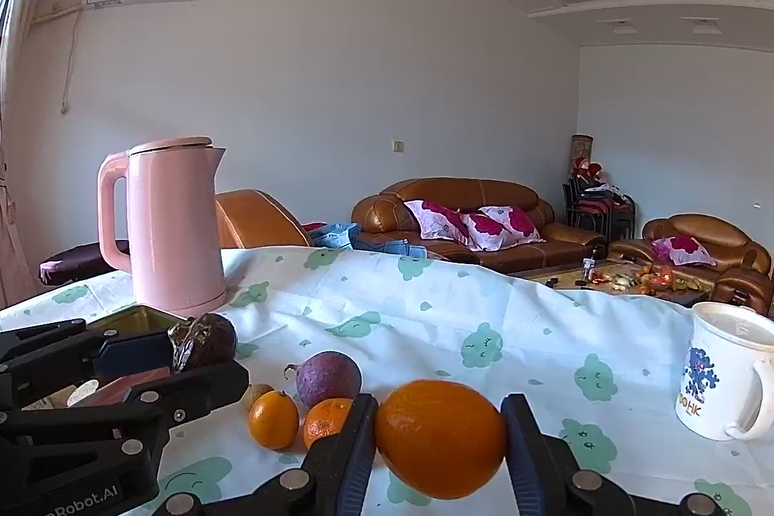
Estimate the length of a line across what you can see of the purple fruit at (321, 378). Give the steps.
Actual size ≈ 4.7 cm
Endpoints: (296, 385), (359, 369)
Size in pixels = √((359 − 296)² + (385 − 369)²) = 65 px
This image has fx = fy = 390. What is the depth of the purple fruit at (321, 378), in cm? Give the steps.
Distance = focal length × actual size ÷ size in pixels = 390 × 4.7 ÷ 65 = 28.2 cm
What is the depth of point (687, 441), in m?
0.258
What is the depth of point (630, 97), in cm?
361.6
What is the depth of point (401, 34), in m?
2.605
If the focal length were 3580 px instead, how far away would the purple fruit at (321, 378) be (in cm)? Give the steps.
Distance = focal length × actual size ÷ size in pixels = 3580 × 4.7 ÷ 65 = 258.9 cm
